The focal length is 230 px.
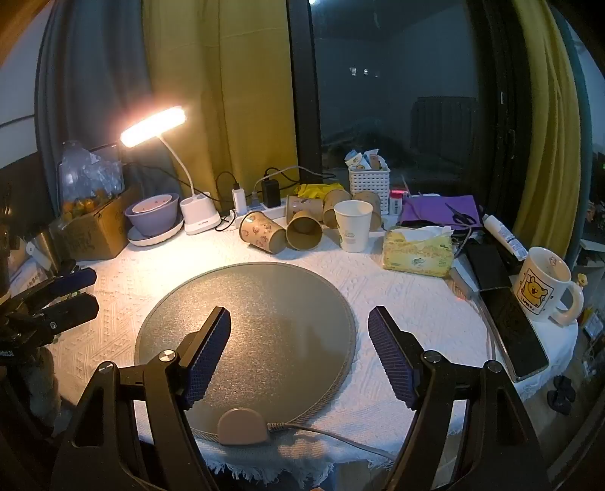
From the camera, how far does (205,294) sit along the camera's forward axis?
1.192ft

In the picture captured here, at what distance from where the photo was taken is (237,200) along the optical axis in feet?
1.884

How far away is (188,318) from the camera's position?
315 mm

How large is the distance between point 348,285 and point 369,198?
24.5cm

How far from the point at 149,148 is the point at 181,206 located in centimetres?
21.0

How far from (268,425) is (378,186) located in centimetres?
53.4

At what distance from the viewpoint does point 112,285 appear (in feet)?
1.248

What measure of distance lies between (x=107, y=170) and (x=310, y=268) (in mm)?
640

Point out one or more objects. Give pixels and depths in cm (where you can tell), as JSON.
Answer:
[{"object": "white paper cup", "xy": [353, 225], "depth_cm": 40.3}, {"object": "yellow tissue pack", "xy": [418, 250], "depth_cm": 33.8}, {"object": "cartoon mug", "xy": [543, 289]}, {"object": "purple bowl", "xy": [152, 215], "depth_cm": 49.9}, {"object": "small round puck", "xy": [242, 426], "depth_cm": 16.8}, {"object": "lit desk lamp", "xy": [152, 126], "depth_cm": 36.5}]

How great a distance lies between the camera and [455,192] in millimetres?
849

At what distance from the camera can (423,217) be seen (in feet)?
1.570

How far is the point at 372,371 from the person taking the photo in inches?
8.94

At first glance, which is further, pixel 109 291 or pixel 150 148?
pixel 150 148

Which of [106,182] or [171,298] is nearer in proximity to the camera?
[171,298]

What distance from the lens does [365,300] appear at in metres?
0.327

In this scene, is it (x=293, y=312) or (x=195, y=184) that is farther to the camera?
(x=195, y=184)

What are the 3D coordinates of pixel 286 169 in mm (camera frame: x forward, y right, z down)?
(559, -33, -194)

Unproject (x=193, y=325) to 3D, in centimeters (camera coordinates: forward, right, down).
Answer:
(30.3, -15.4, 11.4)
